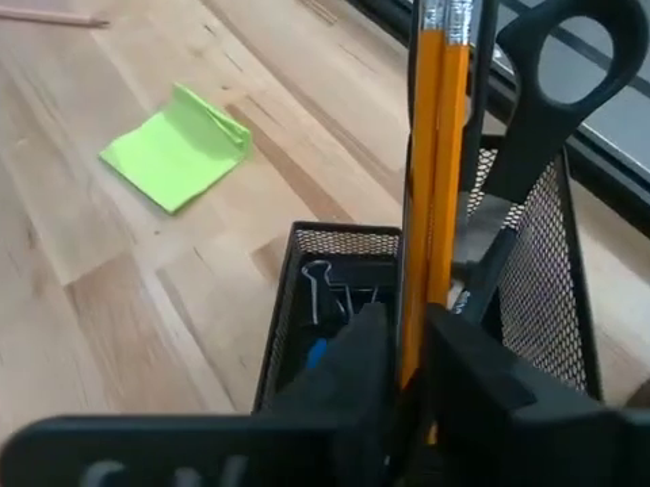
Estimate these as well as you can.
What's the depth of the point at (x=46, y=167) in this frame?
287 mm, roughly.
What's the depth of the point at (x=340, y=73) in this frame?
313 mm, roughly.
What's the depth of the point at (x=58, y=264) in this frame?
252 mm, roughly.
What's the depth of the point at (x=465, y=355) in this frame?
73 mm, roughly.
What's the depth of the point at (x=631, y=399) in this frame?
190 mm, roughly.
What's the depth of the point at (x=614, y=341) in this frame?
206 mm, roughly.
